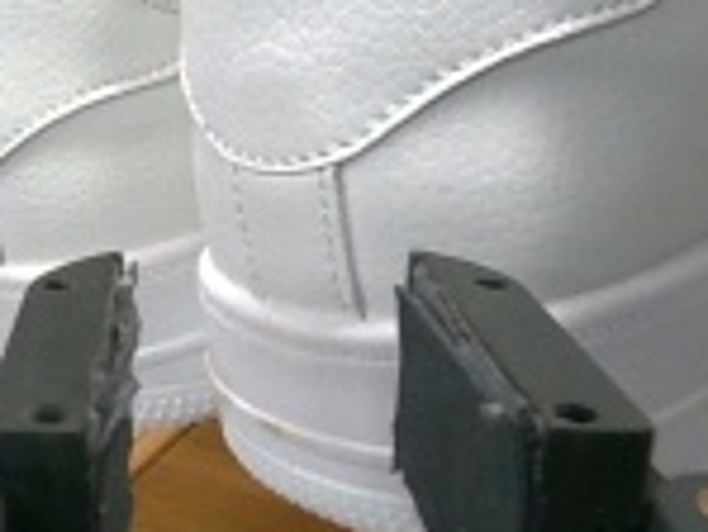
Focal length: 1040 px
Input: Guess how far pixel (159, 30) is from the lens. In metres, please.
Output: Looks like 0.186 m.
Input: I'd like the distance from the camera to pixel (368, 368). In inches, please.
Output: Around 5.5 in.
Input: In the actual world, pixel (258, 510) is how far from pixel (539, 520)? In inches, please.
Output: Best guess: 15.6 in.
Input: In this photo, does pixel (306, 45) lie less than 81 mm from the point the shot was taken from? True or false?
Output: False.
